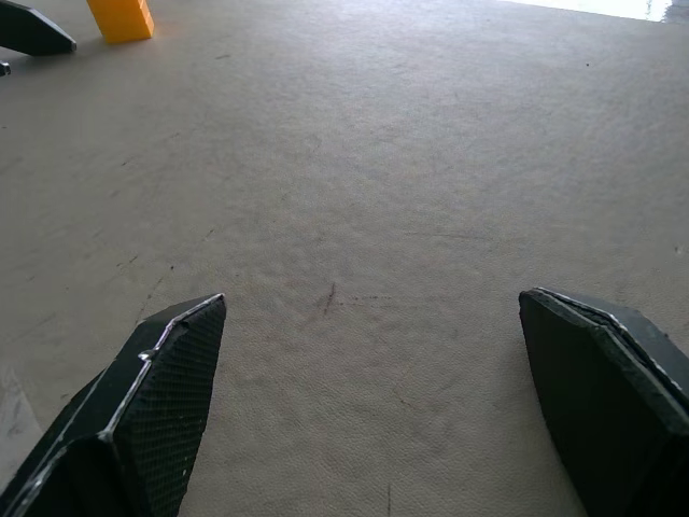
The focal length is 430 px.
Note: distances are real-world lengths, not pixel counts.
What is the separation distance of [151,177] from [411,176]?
0.100 metres

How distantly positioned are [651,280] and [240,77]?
0.675 ft

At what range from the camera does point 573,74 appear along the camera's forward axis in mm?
199

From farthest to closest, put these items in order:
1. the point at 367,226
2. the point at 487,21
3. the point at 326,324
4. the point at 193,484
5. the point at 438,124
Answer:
the point at 487,21
the point at 438,124
the point at 367,226
the point at 326,324
the point at 193,484

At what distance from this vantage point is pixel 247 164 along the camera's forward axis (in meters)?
0.165

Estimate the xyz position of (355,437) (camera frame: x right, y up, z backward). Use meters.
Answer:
(0.004, -0.039, -0.091)

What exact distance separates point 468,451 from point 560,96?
6.55 inches

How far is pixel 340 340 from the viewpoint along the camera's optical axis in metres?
0.108

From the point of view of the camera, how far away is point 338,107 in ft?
0.634

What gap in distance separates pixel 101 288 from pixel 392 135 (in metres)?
0.120

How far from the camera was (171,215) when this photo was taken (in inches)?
5.73

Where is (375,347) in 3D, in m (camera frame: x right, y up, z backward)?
(0.010, -0.022, -0.106)

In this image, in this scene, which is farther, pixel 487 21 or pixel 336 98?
pixel 487 21

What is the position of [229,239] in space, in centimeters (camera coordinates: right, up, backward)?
(-3.5, 0.6, -13.8)

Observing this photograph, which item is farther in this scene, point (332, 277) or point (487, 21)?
point (487, 21)

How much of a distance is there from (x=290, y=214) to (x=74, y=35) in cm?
27.5

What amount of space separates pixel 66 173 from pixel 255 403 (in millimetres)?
135

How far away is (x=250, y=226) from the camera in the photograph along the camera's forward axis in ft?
0.463

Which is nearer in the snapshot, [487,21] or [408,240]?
[408,240]

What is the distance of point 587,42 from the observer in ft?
0.742

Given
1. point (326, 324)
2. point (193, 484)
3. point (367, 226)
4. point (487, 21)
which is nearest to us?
point (193, 484)

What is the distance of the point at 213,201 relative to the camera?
5.91 inches

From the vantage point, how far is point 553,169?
0.491 feet
